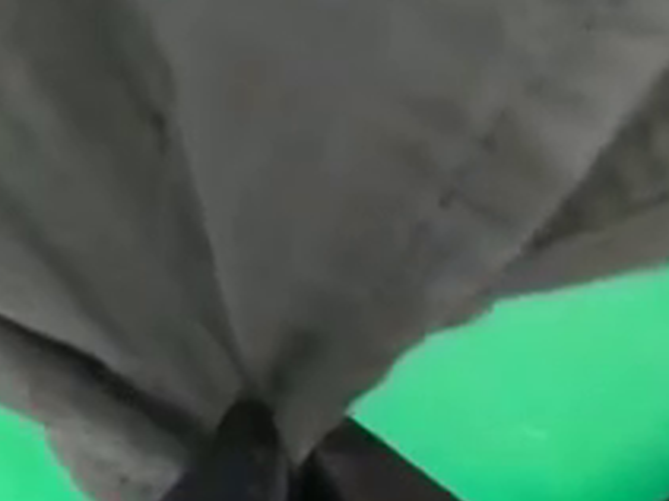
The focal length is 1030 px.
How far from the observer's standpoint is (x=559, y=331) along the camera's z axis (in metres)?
0.232

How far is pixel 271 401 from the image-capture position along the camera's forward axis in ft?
0.332

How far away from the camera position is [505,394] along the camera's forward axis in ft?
0.769

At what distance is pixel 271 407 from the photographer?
99 mm

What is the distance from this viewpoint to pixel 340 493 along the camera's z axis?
0.278 ft

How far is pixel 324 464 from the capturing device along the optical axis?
0.090 m

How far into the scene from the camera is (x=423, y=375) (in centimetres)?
22.5

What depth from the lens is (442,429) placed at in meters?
0.234
